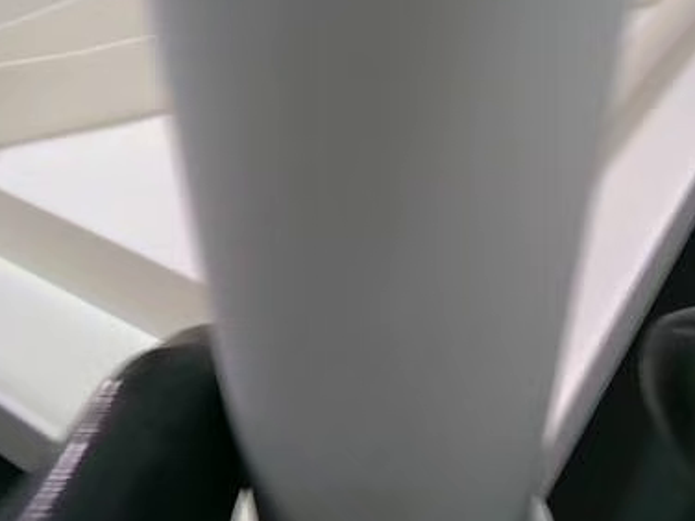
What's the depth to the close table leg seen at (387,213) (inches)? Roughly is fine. 2 in
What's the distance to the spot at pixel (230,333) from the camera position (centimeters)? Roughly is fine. 7 cm
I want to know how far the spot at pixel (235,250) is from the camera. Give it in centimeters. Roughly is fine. 6 cm
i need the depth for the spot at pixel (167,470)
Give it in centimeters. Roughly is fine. 7 cm
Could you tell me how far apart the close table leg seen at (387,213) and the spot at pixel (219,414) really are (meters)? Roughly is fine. 0.03 m
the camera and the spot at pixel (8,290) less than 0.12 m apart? no
